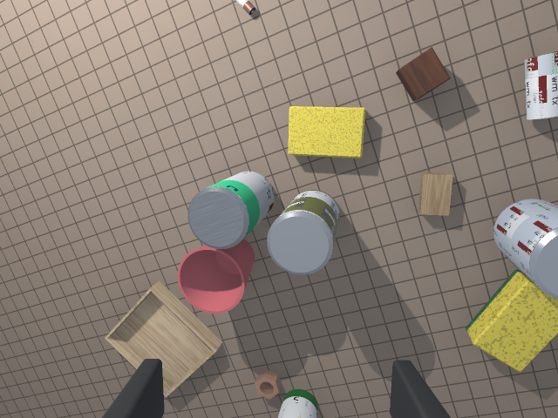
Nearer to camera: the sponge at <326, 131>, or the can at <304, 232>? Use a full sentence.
Looking at the sponge at <326, 131> and the can at <304, 232>, what sits nearer the lens is the can.
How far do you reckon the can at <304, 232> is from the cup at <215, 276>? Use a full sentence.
Between the can at <304, 232> and the cup at <215, 276>, the distance is 19.2 cm.
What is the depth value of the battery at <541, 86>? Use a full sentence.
In camera coordinates, the battery at <541, 86> has a depth of 37.6 cm.
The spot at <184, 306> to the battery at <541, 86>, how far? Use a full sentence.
The vector from the spot at <184, 306> to the battery at <541, 86> has a length of 51.2 cm.
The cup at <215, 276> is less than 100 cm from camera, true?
yep
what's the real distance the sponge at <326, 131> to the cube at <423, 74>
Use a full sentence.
From the sponge at <326, 131> to the cube at <423, 74> it is 11.5 cm.
